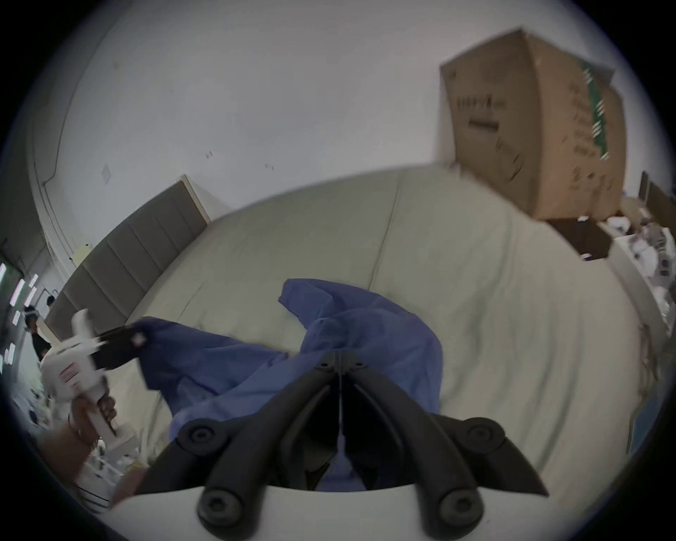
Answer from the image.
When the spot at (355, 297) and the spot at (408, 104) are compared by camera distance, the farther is the spot at (408, 104).
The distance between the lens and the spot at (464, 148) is 0.633 m.
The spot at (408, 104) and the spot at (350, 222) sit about 0.682 m from each other.
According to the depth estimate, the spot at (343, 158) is 0.859 m from the camera.
